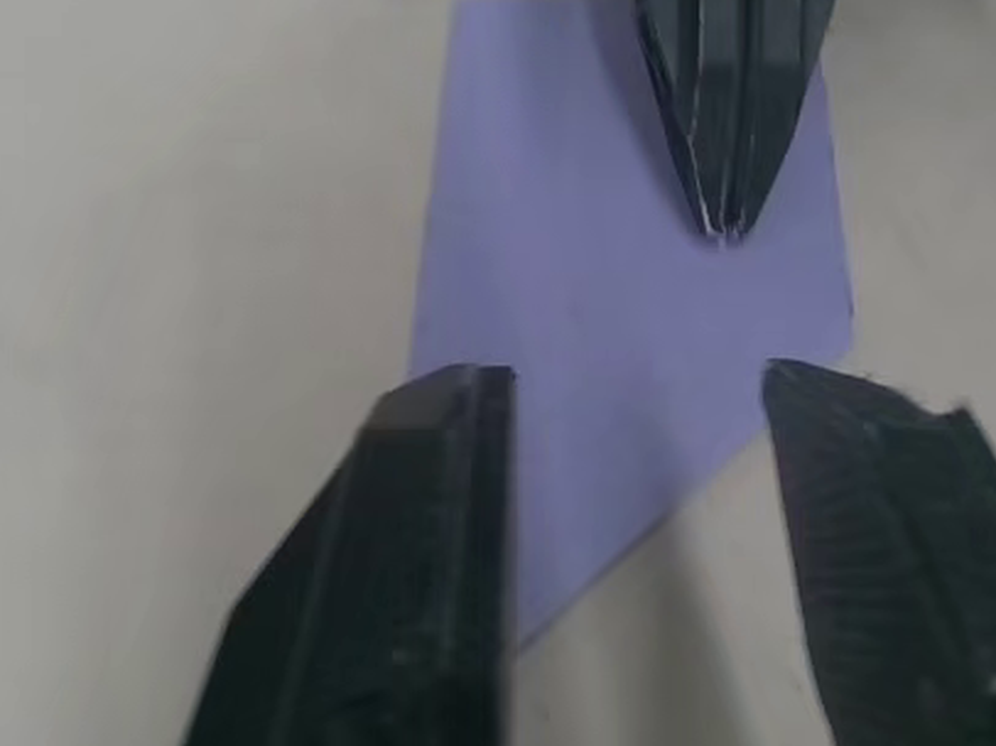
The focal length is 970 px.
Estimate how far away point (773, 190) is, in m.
0.167
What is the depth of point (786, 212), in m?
0.165
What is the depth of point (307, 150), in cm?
17.2
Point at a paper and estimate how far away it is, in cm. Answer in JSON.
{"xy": [567, 273], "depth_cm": 16.0}
